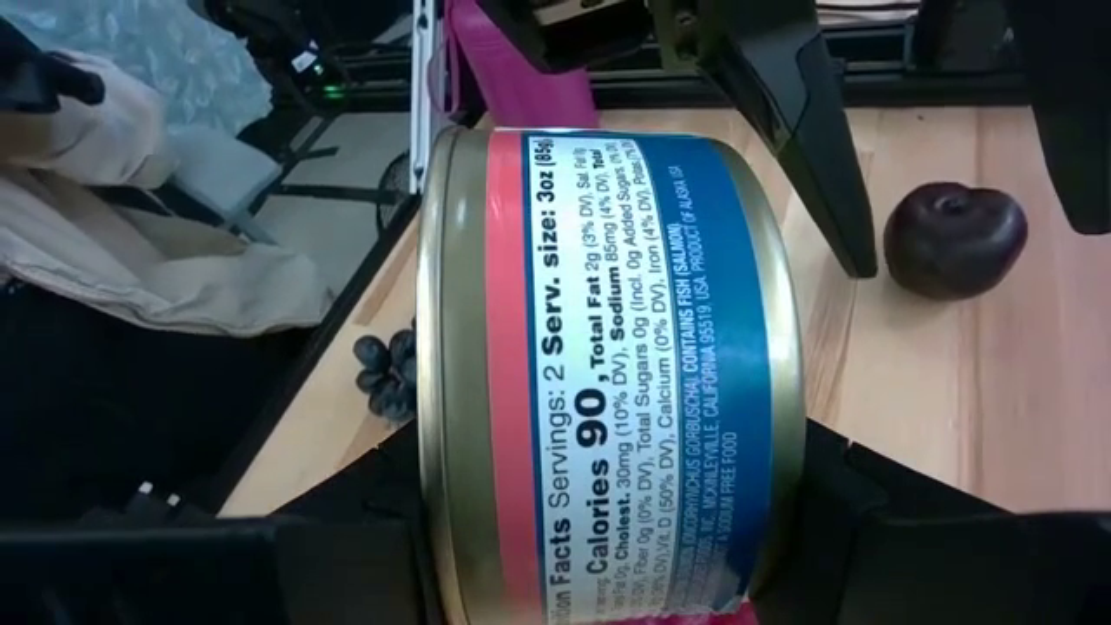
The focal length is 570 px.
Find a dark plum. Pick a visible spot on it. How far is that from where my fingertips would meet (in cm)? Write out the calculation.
Where the fingertips would meet: at (607, 404), depth ≈ 10.9 cm
Dark plum: at (952, 238), depth ≈ 25.7 cm
Forward = object depth − fingertip depth = 25.7 − 10.9 = 14.8 cm
Right of the fingertips ≈ 17.3 cm
Down from the fingertips ≈ -5.0 cm
Total distance = √(forward² + right² + down²) = √(14.8² + 17.3² + (-5.0)²) = 23.3 cm
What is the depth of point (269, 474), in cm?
34.1
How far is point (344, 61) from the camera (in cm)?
60.4
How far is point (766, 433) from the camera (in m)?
0.06
